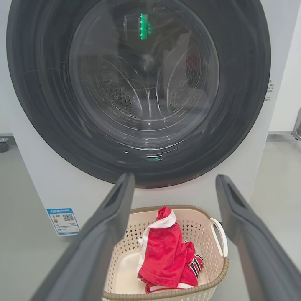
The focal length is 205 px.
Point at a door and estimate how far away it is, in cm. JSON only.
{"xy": [138, 83], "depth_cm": 43.5}
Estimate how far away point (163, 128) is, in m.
0.48
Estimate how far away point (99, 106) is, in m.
0.45
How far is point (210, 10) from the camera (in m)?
0.33
